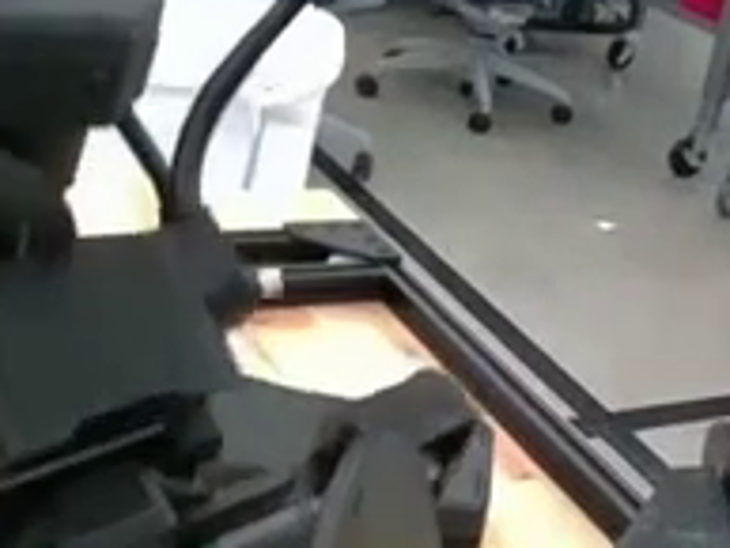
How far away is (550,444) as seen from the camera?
2.133ft

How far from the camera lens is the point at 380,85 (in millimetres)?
3870

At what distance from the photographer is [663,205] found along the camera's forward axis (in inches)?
130.20

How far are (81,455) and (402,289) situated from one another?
559 mm

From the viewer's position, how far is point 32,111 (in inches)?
9.78

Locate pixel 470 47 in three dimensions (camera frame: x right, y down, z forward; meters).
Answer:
(0.361, -0.738, 4.035)

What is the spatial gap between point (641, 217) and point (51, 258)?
10.016ft

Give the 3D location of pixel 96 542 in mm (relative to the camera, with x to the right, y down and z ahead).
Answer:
(-50, 52, 252)

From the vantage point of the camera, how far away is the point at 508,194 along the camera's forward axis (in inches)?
125.72

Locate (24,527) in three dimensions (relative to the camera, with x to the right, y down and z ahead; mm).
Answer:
(-63, 49, 250)

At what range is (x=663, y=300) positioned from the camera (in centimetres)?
274.0

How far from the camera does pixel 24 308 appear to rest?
243 millimetres

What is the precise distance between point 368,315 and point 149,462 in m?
0.533

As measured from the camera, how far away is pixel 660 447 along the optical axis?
2.166 meters

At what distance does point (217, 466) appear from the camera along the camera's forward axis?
273mm
